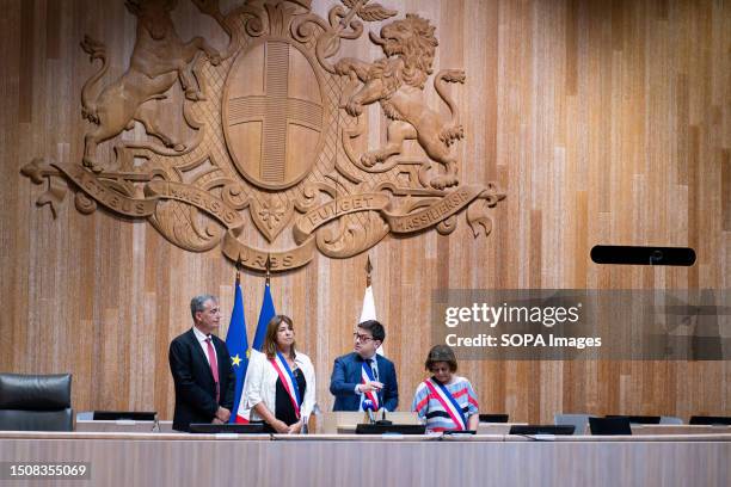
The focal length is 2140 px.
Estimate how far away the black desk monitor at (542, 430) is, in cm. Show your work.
Endpoints: (509, 429), (575, 429)
Physical span ≈ 32.3 cm
Span in the image = 575 − 509 = 66 px
Distance = focal length × physical span / span in the image = 2140 × 32.3 / 66 = 1047.3 cm
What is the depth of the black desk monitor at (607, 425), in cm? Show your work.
Endpoints: (589, 426), (630, 425)
Physical span ≈ 21.9 cm
Span in the image = √((630 − 589)² + (426 − 425)²) = 41 px
Distance = focal length × physical span / span in the image = 2140 × 21.9 / 41 = 1143.1 cm
